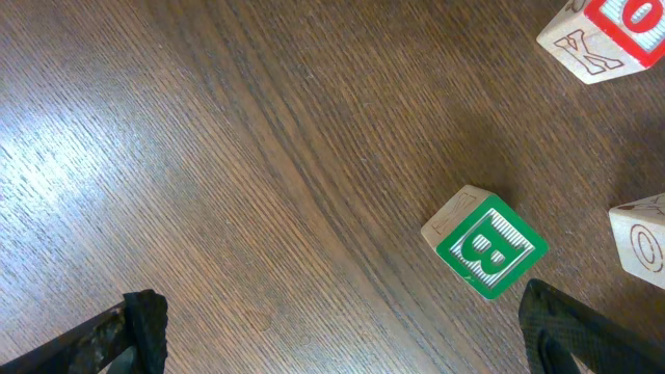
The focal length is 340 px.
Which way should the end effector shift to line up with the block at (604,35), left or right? right
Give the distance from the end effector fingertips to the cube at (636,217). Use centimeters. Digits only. 12.9
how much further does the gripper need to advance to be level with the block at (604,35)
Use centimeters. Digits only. 5.6
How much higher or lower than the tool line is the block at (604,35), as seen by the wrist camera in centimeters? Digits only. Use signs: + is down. -6.9
